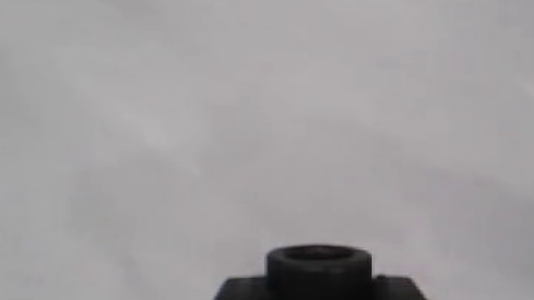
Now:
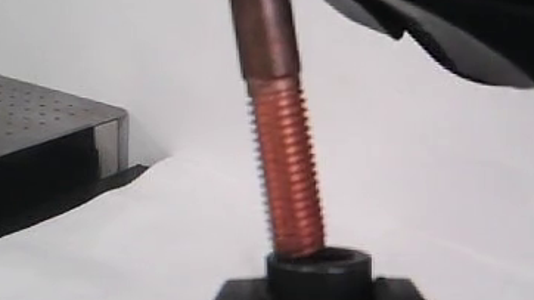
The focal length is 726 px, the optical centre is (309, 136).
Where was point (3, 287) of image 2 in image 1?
out of view
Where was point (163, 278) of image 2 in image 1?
[186, 14]
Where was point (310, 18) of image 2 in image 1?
out of view
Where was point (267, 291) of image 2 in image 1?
on the gripper
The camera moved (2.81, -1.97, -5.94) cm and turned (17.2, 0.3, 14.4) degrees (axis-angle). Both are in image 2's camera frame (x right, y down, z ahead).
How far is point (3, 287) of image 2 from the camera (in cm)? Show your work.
Match in image 1: out of view, so can't triangulate
Depth ≈ 61.1 cm
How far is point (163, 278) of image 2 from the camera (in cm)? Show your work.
Match in image 1: (186, 14)
Lens distortion: small
Without the rotation = (186, 14) rotated by (-17.2, -0.3, -14.4) degrees = (183, 266)
Disparity in x = 183 - 163 = 20 px
Pixels from centre = 183 - 309 = -126 px
Depth = (focal length × move right - pixels from centre × move ahead) / disparity = (726 × 2.81 - (-126) × (-5.94)) / 20 = (2040.06 - 748.44) / 20 = 1291.62 / 20 = 64.6 cm
